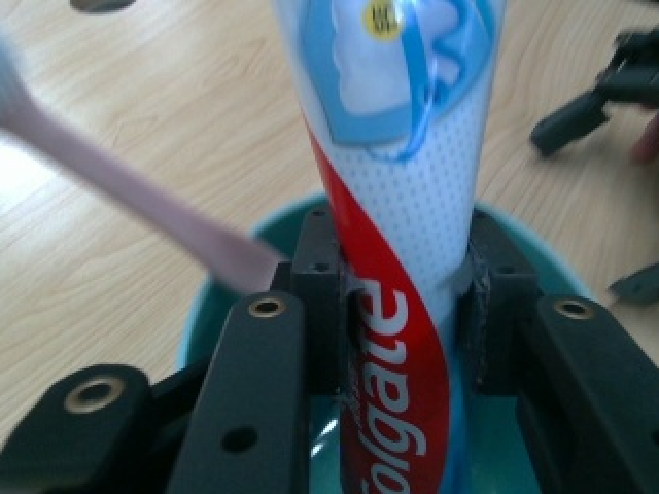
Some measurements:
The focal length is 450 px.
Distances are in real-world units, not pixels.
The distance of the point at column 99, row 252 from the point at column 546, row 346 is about 22 cm.
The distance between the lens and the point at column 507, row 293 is 8 cm.
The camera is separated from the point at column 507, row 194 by 24 cm.
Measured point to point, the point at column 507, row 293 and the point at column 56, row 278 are 21 cm apart.
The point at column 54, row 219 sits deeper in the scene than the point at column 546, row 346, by 17 cm.
